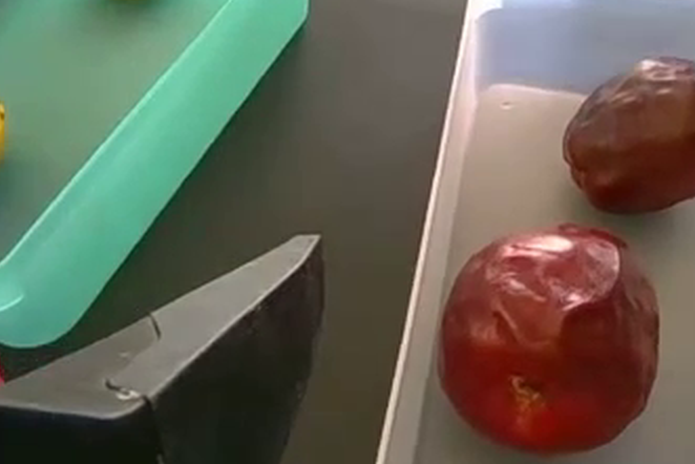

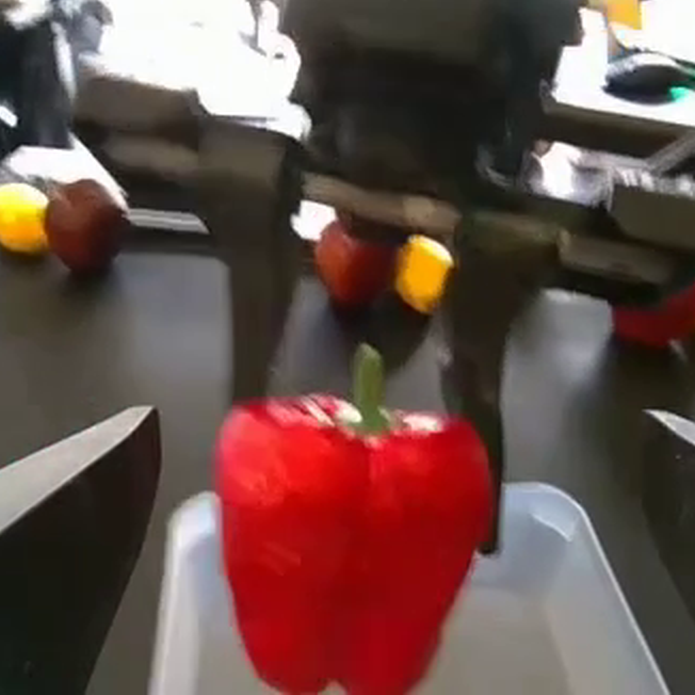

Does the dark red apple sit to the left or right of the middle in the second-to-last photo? right
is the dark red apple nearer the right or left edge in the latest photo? left
